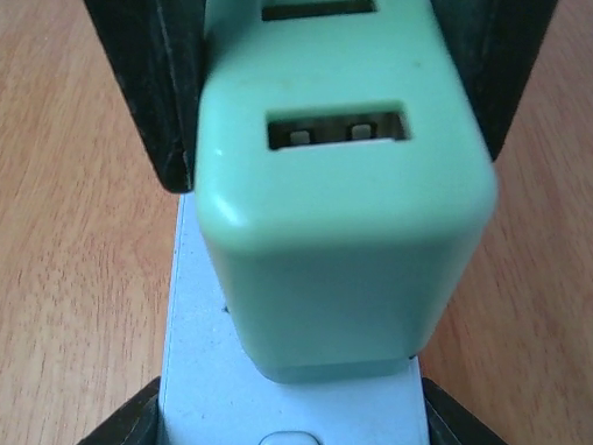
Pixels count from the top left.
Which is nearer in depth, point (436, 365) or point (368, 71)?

point (368, 71)

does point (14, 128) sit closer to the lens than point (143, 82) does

no

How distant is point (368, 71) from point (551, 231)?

0.104 meters

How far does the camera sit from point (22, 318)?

0.122 meters

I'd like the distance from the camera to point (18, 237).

0.138 meters

